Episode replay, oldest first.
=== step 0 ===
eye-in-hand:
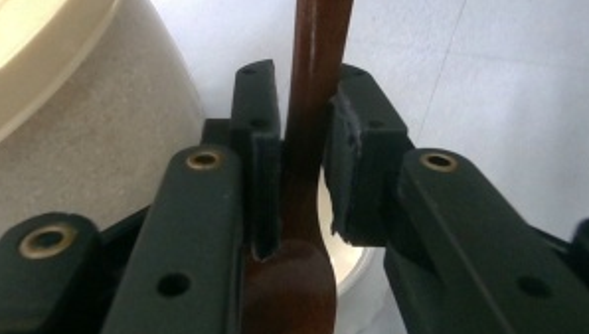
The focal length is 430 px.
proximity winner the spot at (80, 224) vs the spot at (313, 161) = the spot at (80, 224)
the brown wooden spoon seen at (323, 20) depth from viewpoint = 8.6 cm
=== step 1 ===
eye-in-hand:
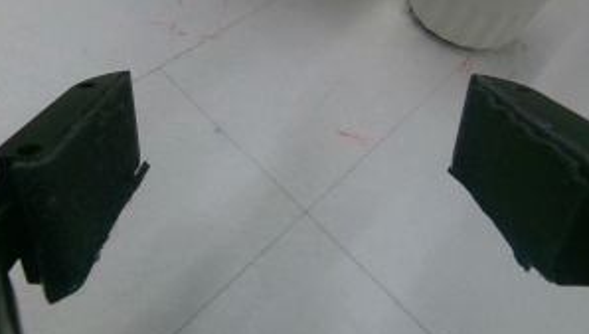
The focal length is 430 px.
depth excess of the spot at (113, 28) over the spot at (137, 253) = 4.6 cm
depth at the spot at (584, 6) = 25.6 cm
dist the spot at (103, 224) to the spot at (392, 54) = 16.9 cm
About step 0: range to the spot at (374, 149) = 8.5 cm
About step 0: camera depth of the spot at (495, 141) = 23.3 cm
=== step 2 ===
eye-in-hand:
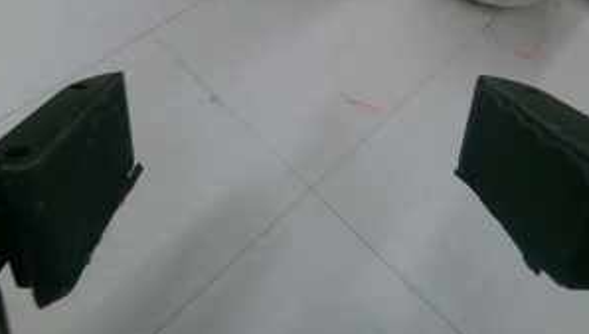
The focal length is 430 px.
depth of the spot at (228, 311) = 12.8 cm
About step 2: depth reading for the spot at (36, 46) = 15.8 cm
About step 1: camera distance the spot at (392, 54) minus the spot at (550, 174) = 13.9 cm
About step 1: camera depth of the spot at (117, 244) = 14.8 cm
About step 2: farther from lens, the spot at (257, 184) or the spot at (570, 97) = the spot at (570, 97)
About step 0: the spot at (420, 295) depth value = 7.5 cm
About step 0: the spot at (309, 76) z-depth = 9.3 cm
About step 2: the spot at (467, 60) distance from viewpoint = 18.4 cm
